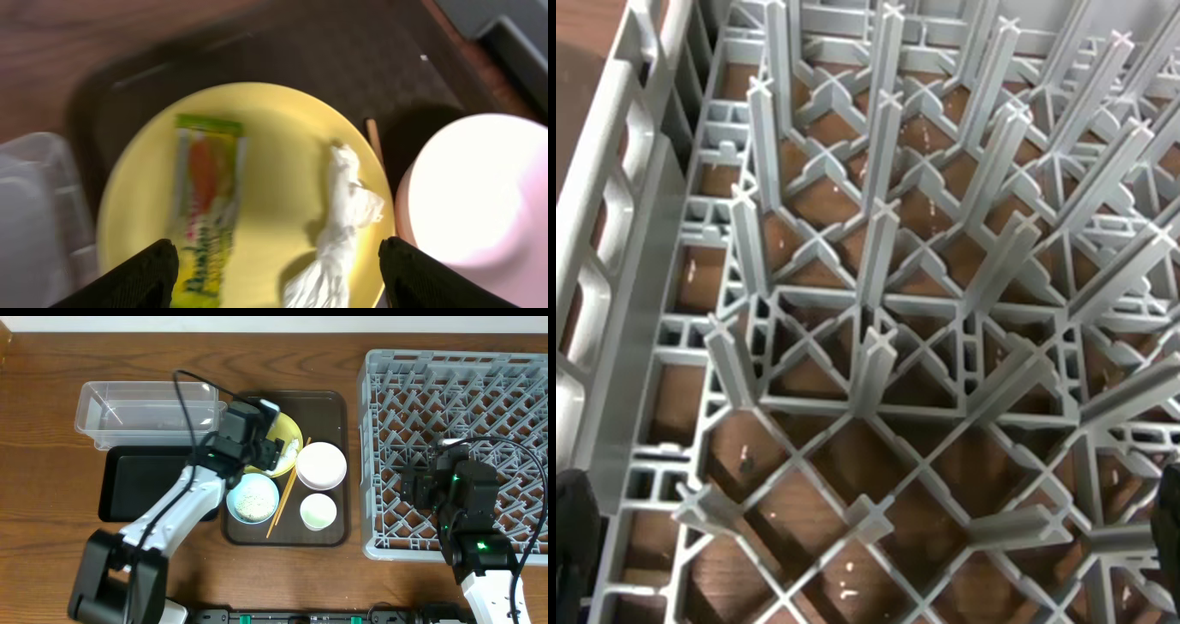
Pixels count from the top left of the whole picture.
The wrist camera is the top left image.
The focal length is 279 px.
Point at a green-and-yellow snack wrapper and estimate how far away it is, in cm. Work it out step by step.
Pixel: (205, 214)
Endpoints: (174, 210), (237, 215)
Size in pixels = sqrt((237 - 174)^2 + (215 - 210)^2) = 63 px
Actual size: about 4.3 cm
Distance from the camera = focal length * actual size / size in pixels = 279 * 4.3 / 63 = 19.0 cm
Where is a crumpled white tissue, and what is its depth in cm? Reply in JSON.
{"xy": [342, 222], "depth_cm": 17.3}
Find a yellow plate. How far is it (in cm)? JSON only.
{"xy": [274, 129], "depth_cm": 21.0}
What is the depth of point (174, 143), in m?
0.200
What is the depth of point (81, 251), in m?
0.181
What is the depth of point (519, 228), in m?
0.189
